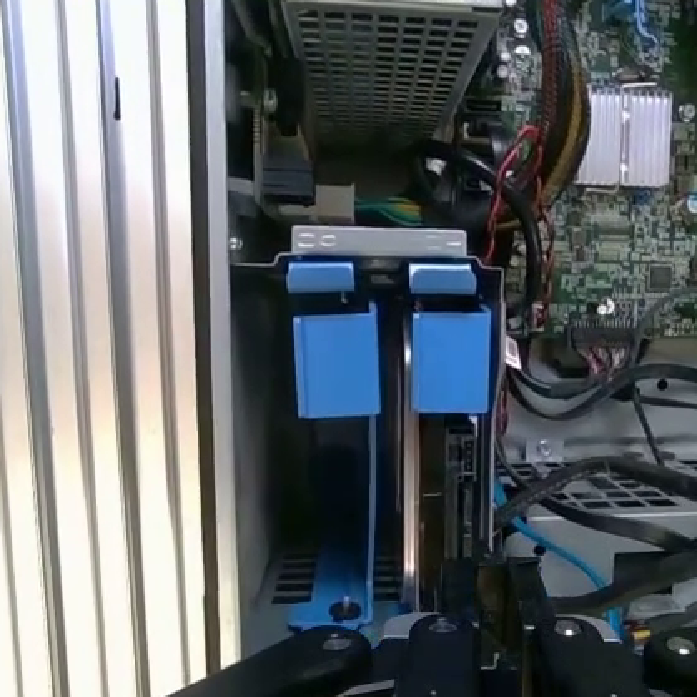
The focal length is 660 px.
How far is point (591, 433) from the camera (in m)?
0.331
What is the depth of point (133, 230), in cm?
30.5
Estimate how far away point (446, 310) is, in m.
0.173
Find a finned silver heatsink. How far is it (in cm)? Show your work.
Location: (631, 118)
Opposite edges: (622, 185), (630, 85)
Apparent span = sqrt((630 - 622)^2 + (185 - 85)^2) = 100 px
Real span ≈ 4.5 cm
Distance from the camera = focal length * real span / apparent span = 660 * 4.5 / 100 = 29.7 cm
